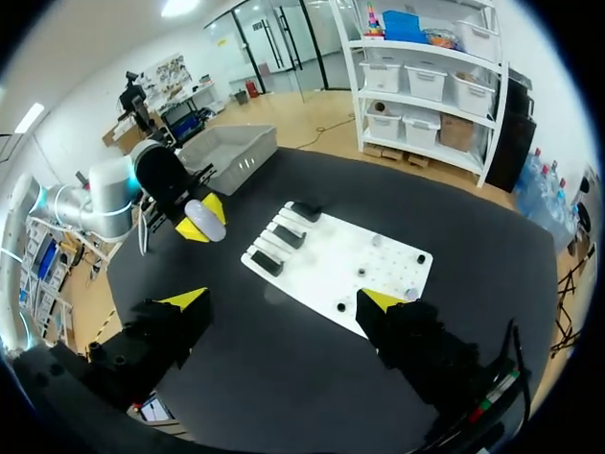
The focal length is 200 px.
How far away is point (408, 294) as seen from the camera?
0.247m

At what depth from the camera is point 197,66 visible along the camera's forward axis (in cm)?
279.4

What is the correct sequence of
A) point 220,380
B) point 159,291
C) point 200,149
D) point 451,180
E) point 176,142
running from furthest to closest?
point 176,142
point 451,180
point 200,149
point 159,291
point 220,380

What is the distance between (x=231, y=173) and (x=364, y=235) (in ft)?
1.108

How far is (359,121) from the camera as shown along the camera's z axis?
1479 millimetres

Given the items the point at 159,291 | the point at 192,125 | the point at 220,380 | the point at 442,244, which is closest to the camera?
the point at 220,380

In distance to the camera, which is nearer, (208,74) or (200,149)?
(200,149)

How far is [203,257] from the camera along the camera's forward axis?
0.387 metres

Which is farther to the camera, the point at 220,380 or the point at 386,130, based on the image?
the point at 386,130

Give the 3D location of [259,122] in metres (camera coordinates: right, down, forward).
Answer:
(-0.610, -1.510, 2.609)

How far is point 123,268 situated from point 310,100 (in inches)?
127.12

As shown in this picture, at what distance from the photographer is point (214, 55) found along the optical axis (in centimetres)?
291.2

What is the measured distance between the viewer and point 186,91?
114.00 inches

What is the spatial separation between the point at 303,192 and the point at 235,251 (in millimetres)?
190

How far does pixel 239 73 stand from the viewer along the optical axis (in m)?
3.340

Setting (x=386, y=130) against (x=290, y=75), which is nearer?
(x=386, y=130)

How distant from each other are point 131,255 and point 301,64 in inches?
130.94

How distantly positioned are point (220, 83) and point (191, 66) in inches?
33.04

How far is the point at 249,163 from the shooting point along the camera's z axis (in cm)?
50.2

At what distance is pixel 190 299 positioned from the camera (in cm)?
8.1

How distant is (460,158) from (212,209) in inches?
68.93

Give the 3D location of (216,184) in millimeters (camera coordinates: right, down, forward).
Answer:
(-219, -107, 476)

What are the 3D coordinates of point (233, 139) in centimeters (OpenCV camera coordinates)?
(-24.8, -31.7, 65.9)
